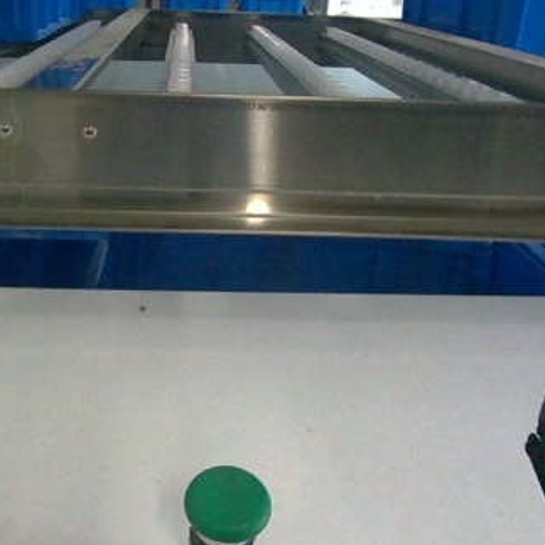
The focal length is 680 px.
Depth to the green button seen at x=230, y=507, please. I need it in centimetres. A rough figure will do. 28 cm.
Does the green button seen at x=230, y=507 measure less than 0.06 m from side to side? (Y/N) Y.
